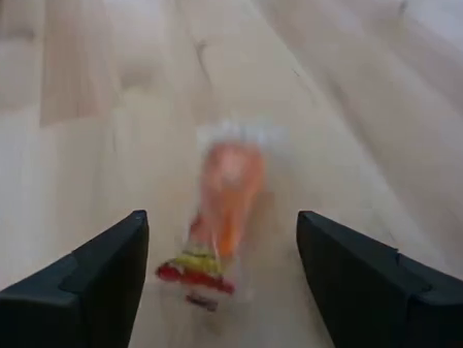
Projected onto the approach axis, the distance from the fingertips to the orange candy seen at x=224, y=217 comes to 0.2 in.
